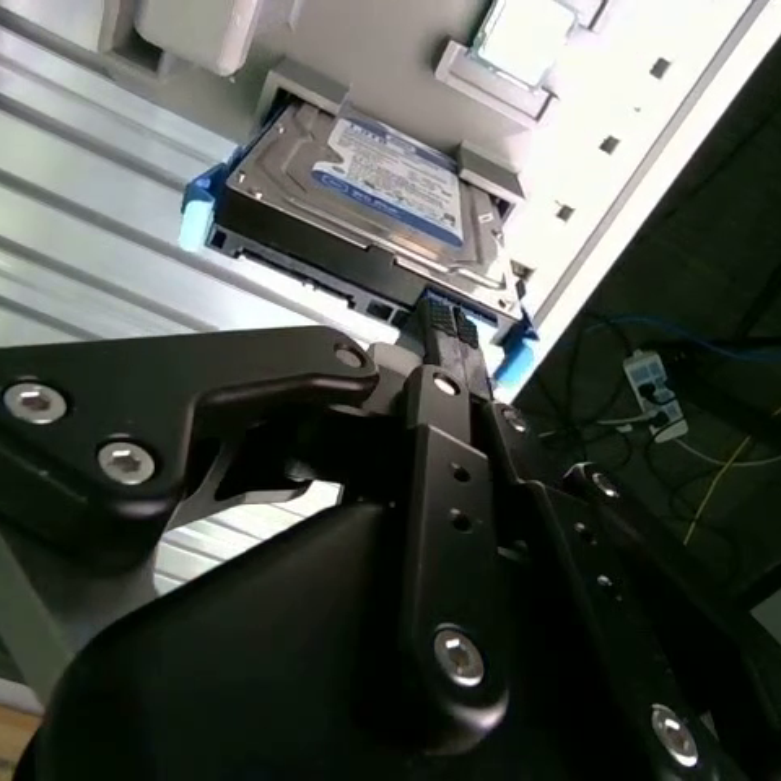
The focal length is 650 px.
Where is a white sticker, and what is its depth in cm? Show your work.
Position in the image: (399, 178)
Endpoints: (329, 144), (459, 205)
Apparent size = √((459 - 329)² + (205 - 144)²) = 144 px
True size ≈ 5.6 cm
Depth = focal length · true size / apparent size = 650 · 5.6 / 144 = 25.3 cm
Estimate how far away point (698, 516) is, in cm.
155.7
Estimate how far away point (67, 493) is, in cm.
6.6
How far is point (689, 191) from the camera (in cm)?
113.9
